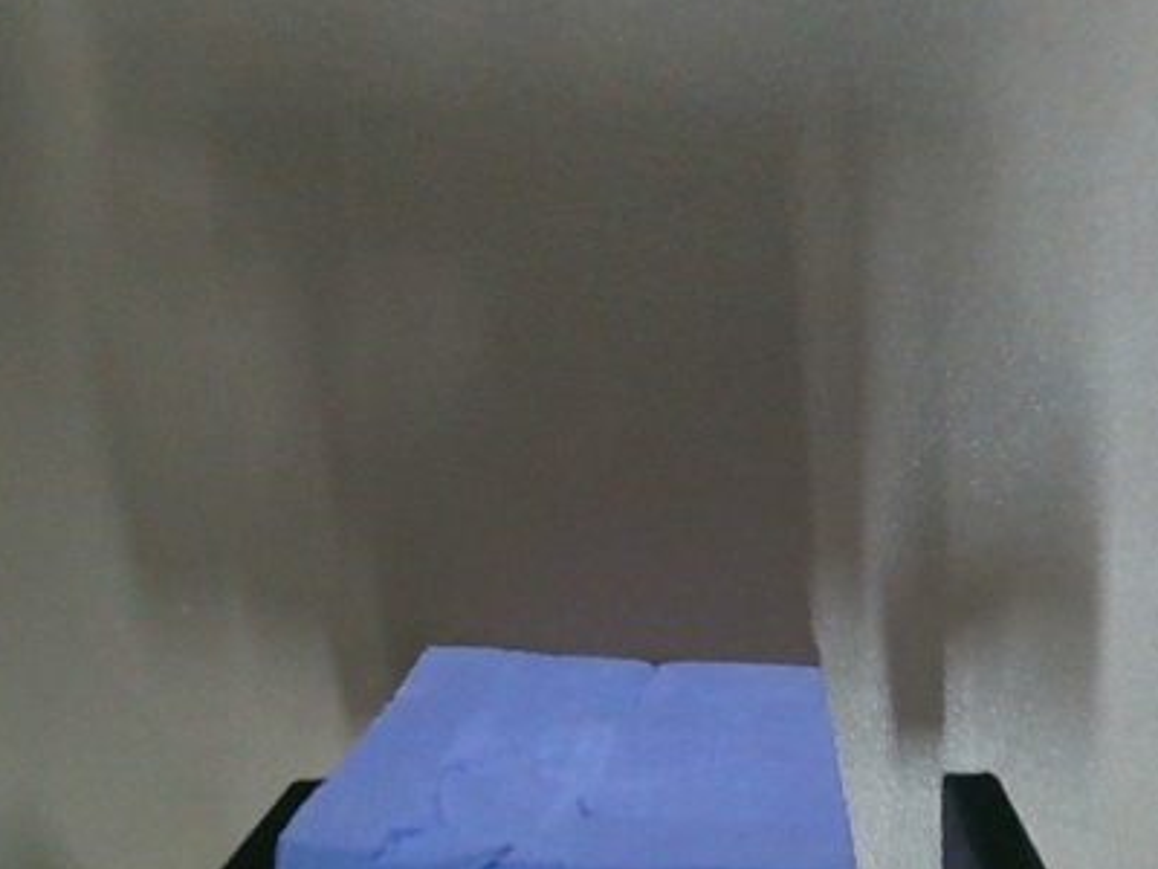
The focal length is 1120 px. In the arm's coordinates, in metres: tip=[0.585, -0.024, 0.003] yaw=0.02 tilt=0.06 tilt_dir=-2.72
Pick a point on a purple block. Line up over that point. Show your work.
Purple block: at (571, 867)
Going straight down, the gripper lands at: (648, 800)
Error right in the picture: about -0.002 m
Error up in the picture: about 0.019 m (as if seen from straight overhead; perspective puts the point's pixel below the landing spot)
Picture right, in the arm's axes = (cos(yaw), sin(yaw)) = (cos(0.02), sin(0.02)) = (1.000, 0.020)
Picture up, in the arm's axes = (-sin(yaw), cos(yaw)) = (-0.020, 1.000)
Move = error right * picture right + error up * picture up = -0.002 * (1.000, 0.020) + 0.019 * (-0.020, 1.000) = (-0.002, 0.019) m
Goal = tip + move = (0.585, -0.024) + (-0.002, 0.019) = (0.583, -0.005) m
Length of the move = sqrt((-0.002)^2 + 0.019^2) = 0.019 m
Lined up to begin with (within 0.02 m)? 0.019 < 0.02, so yes
